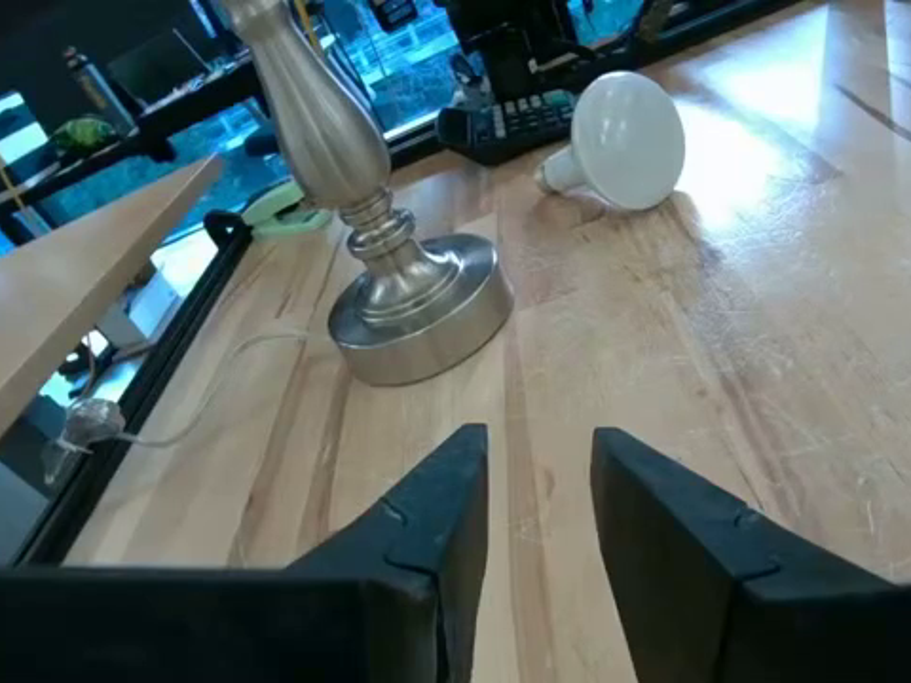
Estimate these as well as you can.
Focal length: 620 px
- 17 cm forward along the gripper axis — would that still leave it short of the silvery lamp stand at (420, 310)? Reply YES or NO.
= YES
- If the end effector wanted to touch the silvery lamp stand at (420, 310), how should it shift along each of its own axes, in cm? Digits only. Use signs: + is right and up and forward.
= (-4.1, -5.7, 28.0)
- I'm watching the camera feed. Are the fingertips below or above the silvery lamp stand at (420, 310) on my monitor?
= below
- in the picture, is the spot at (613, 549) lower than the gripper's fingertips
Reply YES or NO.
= YES
